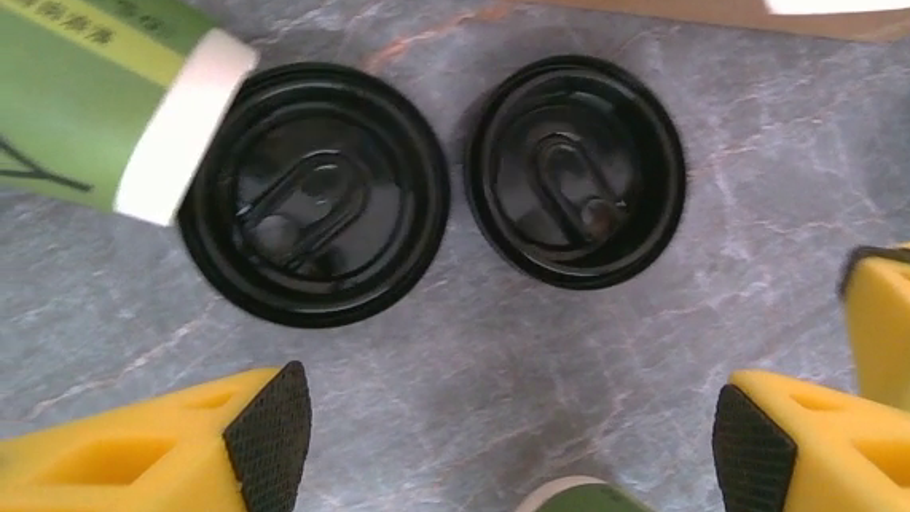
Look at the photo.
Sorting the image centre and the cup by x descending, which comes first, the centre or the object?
The centre
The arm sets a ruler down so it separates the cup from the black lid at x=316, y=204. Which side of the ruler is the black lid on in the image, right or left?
Right
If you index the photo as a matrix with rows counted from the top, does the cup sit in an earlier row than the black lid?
Yes
